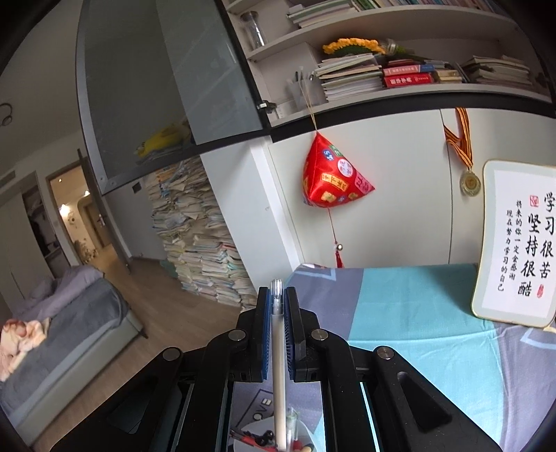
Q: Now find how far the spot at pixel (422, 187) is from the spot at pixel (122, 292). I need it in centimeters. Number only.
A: 278.2
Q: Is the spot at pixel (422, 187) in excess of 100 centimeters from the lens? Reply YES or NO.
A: NO
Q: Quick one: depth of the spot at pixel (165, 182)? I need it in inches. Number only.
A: 43.2
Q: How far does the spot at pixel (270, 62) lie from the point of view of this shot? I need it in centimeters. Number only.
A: 54.4
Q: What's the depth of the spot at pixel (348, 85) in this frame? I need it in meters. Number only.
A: 0.466
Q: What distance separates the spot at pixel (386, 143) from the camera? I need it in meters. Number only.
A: 0.454
